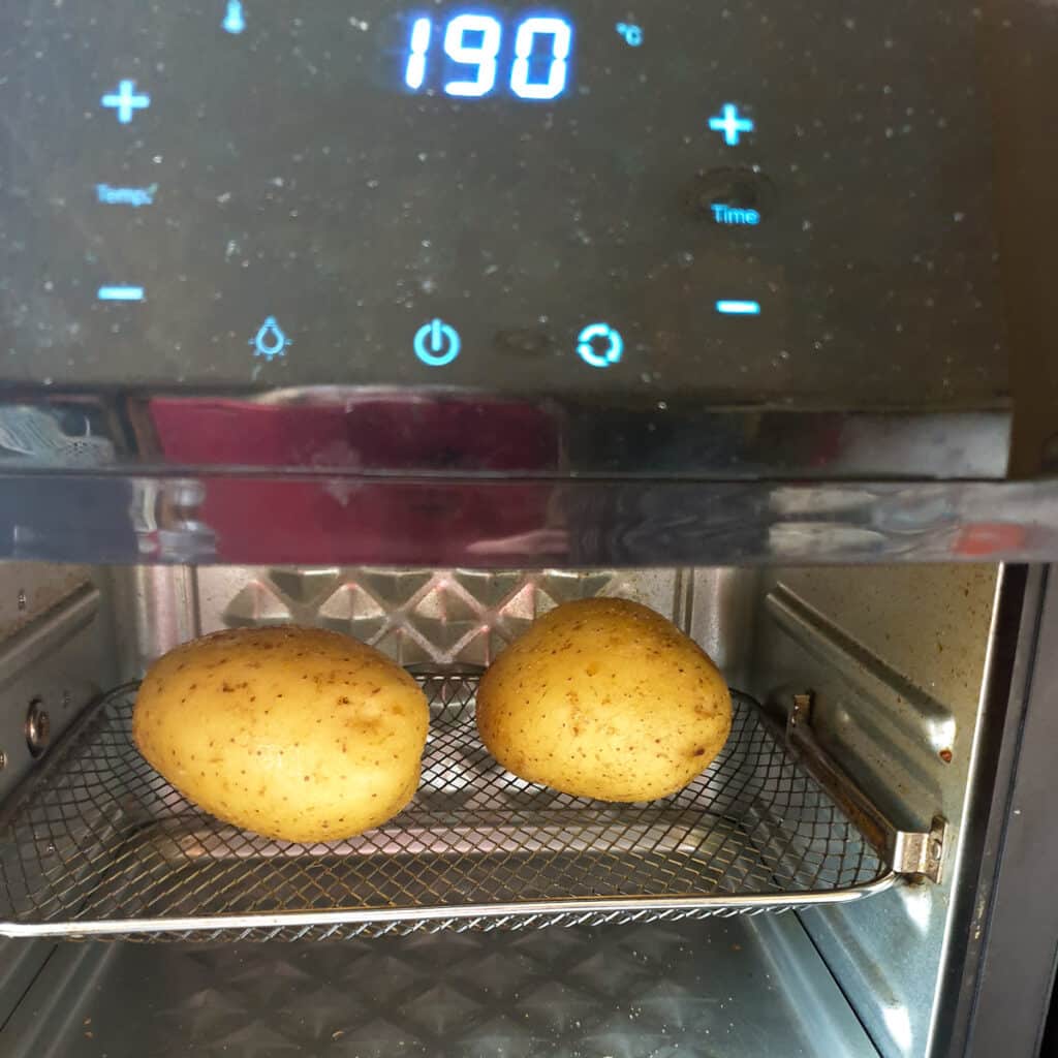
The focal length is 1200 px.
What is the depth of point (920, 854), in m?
0.375
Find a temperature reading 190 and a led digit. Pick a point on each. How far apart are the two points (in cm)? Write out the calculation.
Temperature reading 190: pixel (491, 52), depth ≈ 29.0 cm
Led digit: pixel (473, 53), depth ≈ 28.9 cm
Offset across the image ≈ 0.4 cm
Depth offset = 29.0 - 28.9 = 0.1 cm
Straight-line distance = sqrt(offset across the image^2 + depth offset^2) = sqrt(0.4^2 + 0.1^2) = 0.4 cm
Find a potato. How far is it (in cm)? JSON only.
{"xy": [284, 732], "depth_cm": 41.0}
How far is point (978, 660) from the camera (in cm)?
35.4
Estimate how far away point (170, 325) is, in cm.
28.1
